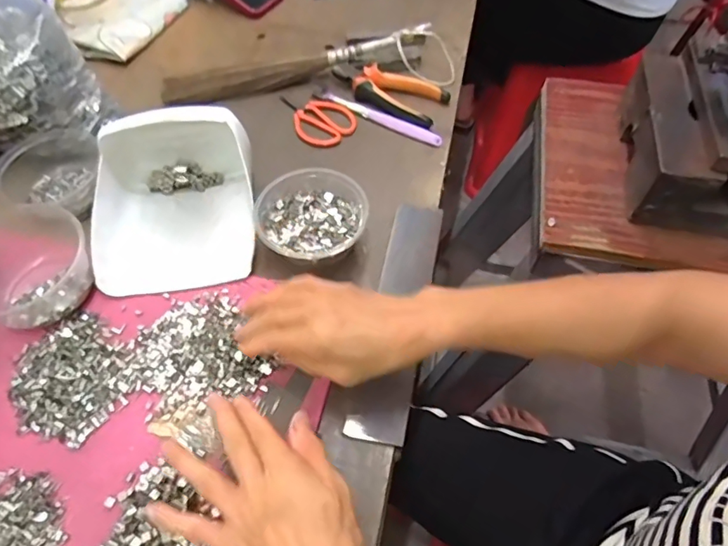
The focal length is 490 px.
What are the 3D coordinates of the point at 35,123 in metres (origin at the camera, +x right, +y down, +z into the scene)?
(-0.348, -0.158, 0.524)

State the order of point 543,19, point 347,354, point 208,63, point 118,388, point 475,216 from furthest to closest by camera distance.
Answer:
point 543,19 > point 475,216 > point 208,63 > point 118,388 > point 347,354

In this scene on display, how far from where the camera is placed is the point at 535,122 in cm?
72.3

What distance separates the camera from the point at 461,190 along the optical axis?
1485 mm

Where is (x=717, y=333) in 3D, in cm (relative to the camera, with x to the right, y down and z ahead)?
(24.8, 4.2, 34.6)

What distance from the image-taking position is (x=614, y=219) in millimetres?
565

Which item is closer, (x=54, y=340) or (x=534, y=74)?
(x=54, y=340)

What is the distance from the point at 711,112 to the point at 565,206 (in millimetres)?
166

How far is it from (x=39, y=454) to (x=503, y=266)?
983 mm

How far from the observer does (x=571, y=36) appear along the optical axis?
1.060 m

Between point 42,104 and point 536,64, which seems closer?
point 42,104

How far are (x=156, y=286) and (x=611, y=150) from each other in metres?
0.557

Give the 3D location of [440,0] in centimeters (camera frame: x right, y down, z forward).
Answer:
(11.4, -40.6, 73.9)

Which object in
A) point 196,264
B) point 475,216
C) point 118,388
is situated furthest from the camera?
point 475,216

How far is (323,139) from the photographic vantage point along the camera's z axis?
0.591 m

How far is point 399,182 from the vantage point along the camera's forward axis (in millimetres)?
570

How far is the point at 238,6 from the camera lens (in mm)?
735

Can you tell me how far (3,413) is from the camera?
0.408 meters

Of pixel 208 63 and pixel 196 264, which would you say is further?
pixel 208 63

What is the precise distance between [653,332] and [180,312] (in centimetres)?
39.1

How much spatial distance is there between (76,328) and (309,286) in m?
0.219

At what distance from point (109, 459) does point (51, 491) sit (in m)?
0.043

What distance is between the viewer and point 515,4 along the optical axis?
102.3cm
